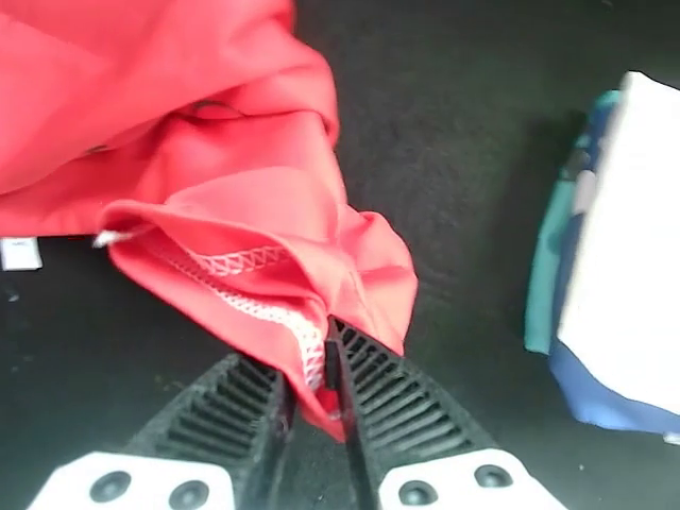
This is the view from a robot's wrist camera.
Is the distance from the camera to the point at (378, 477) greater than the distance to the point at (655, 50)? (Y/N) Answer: N
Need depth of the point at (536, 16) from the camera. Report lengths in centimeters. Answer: 27.3 cm
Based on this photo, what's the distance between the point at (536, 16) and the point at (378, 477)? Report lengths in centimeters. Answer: 27.8 cm
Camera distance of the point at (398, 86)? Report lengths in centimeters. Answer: 25.7 cm
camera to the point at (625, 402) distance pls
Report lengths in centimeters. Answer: 20.1 cm
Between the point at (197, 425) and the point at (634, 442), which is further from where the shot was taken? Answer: the point at (634, 442)
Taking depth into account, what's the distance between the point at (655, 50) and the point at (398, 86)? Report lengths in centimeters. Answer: 16.1 cm
